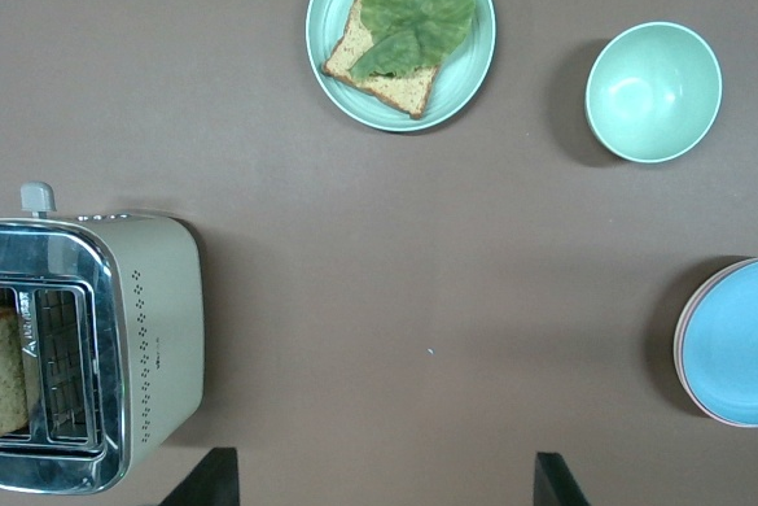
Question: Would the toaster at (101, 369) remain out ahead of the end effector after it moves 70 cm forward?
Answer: No

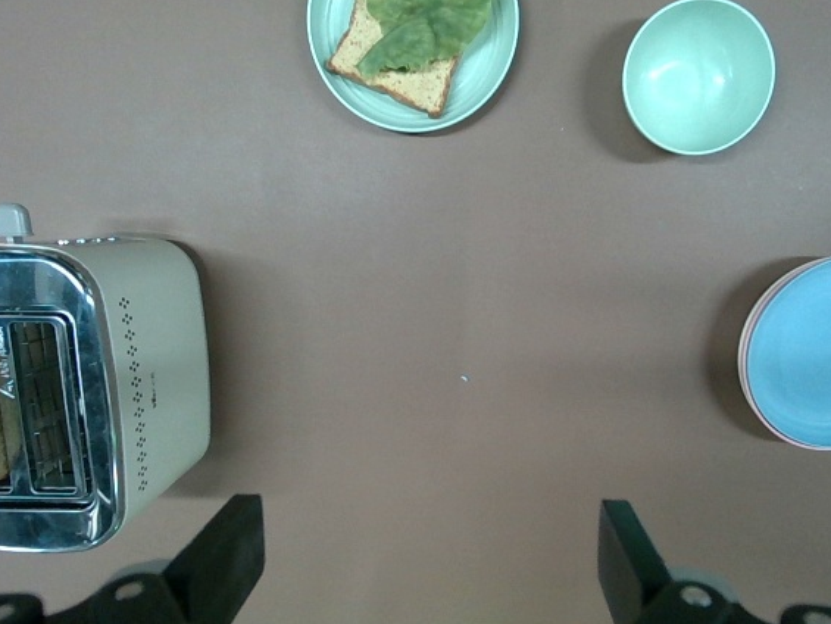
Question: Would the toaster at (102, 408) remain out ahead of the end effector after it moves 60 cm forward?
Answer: No

